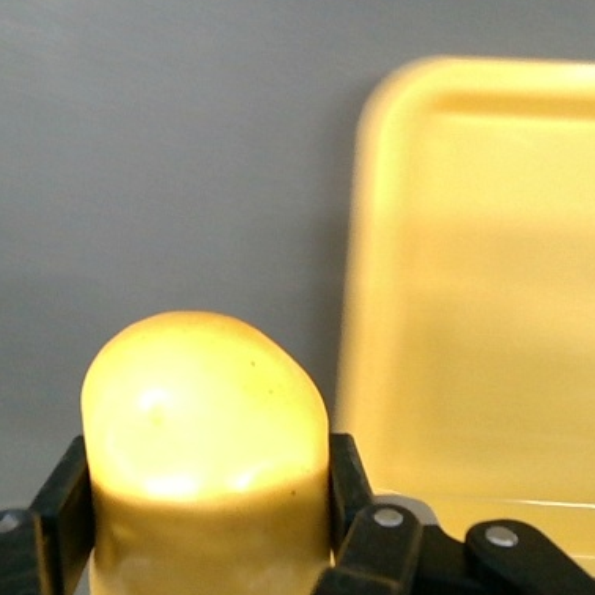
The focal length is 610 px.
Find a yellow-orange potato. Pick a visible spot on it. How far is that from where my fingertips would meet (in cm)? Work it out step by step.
Where the fingertips would meet: at (215, 490), depth ≈ 16.4 cm
Yellow-orange potato: at (206, 484), depth ≈ 13.1 cm
Forward = object depth − fingertip depth = 13.1 − 16.4 = -3.3 cm
Right of the fingertips ≈ 0.0 cm
Down from the fingertips ≈ -1.4 cm
Distance = √(forward² + right² + down²) = √((-3.3)² + 0.0² + (-1.4)²) = 3.6 cm
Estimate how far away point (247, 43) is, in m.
0.30
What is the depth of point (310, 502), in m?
0.14
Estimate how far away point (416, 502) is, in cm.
33.4
